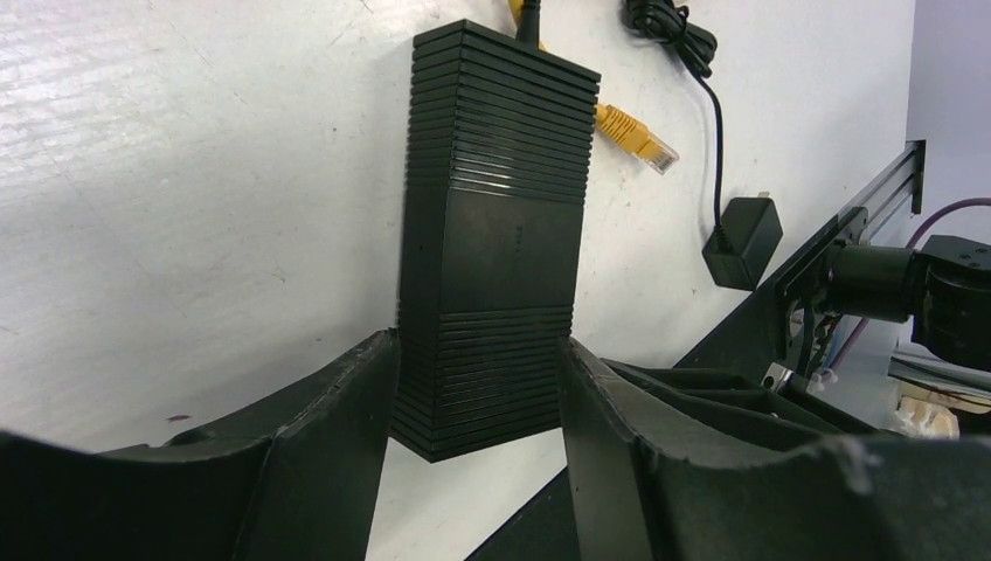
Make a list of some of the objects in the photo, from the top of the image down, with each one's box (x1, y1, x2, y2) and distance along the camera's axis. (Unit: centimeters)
1. yellow ethernet cable: [507, 0, 679, 174], 23.0 cm
2. black power adapter: [702, 196, 783, 291], 29.7 cm

